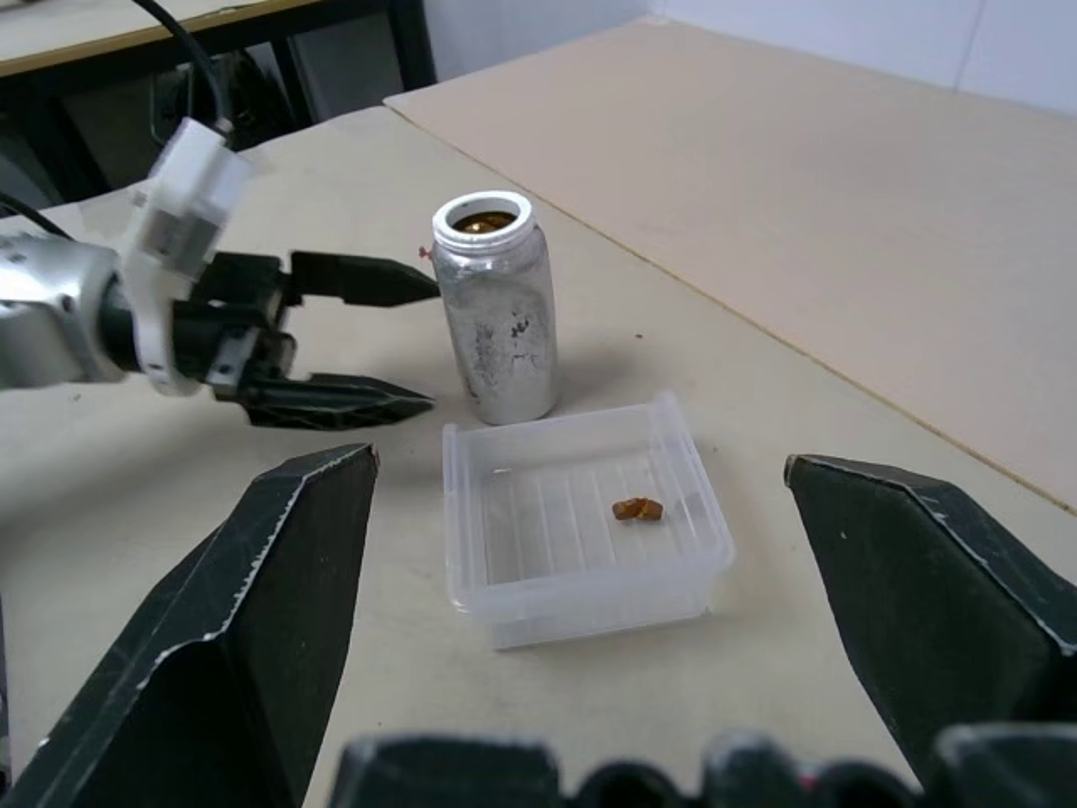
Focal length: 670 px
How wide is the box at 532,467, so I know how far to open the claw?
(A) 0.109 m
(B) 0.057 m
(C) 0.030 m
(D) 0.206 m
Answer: A
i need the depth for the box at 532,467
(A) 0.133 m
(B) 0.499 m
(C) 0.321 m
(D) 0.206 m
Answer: C
